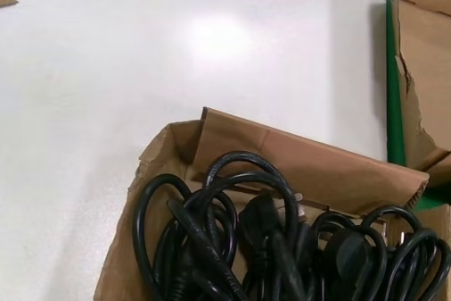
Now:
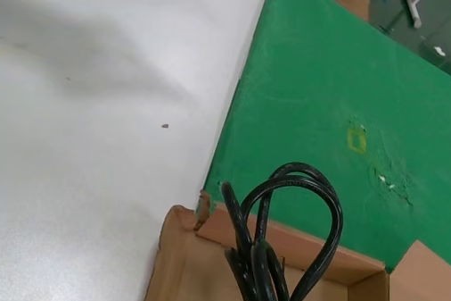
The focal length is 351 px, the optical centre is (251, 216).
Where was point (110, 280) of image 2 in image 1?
[347, 28]
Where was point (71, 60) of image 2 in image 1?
out of view
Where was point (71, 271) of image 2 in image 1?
[323, 22]
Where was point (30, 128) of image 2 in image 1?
out of view
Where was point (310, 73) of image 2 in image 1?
out of view
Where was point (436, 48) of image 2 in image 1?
out of view
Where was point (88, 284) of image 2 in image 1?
[335, 30]
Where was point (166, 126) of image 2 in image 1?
out of view
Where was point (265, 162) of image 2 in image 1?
out of view
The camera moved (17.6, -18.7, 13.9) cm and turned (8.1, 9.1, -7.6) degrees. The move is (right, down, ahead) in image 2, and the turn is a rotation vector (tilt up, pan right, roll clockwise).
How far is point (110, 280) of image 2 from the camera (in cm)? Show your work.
In image 1: (347, 28)
Lens distortion: small
With the camera's turn undone = (347, 28) rotated by (-8.1, -9.1, 7.6) degrees = (304, 102)
Parallax in x = 304 - 110 = 194 px
Pixels from centre = 304 - 251 = 53 px
Depth = (focal length * move right - pixels from centre * move ahead) / parallax = (351 * 17.6 - 53 * 13.9) / 194 = (6177.6 - 736.7) / 194 = 5440.9 / 194 = 28.0 cm
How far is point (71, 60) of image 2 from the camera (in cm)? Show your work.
In image 1: out of view, so can't triangulate
Depth: about 34.3 cm
